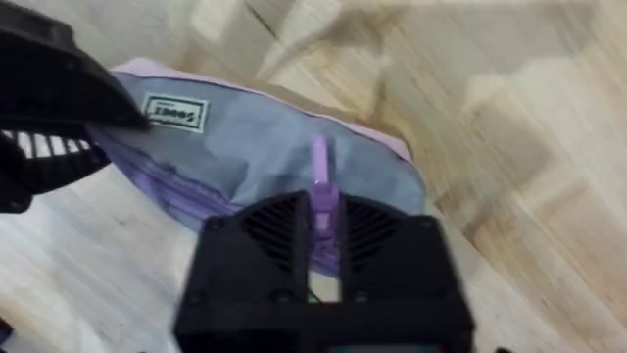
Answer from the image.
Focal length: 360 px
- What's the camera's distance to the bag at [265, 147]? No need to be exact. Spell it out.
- twenty-two centimetres
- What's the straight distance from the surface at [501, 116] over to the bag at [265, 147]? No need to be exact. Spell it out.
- sixteen centimetres
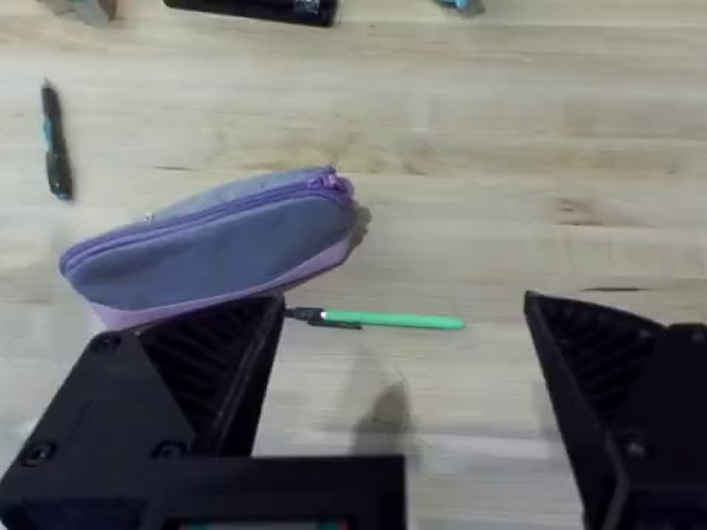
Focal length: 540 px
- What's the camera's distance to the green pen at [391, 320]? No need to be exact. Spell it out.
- forty-four centimetres
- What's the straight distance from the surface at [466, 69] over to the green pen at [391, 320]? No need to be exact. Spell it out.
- twenty-seven centimetres
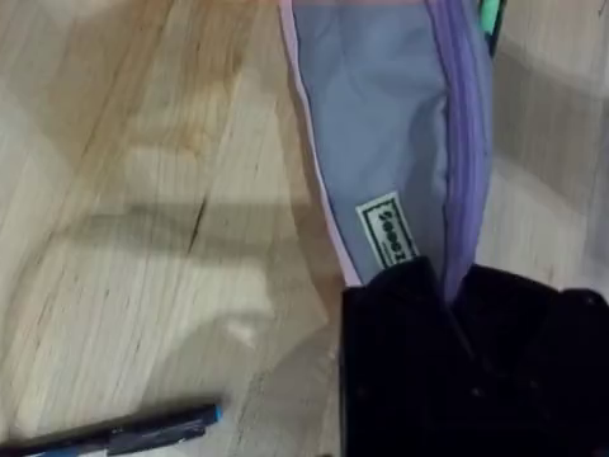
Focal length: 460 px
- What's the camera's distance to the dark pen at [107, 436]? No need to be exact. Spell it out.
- twenty-three centimetres
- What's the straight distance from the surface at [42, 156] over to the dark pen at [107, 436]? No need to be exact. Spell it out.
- fifteen centimetres
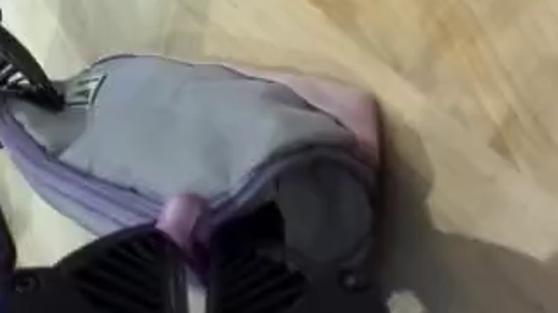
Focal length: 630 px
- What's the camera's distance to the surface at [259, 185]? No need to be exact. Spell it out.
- twenty-one centimetres
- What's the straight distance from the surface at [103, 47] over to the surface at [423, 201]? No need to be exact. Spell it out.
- twenty-seven centimetres
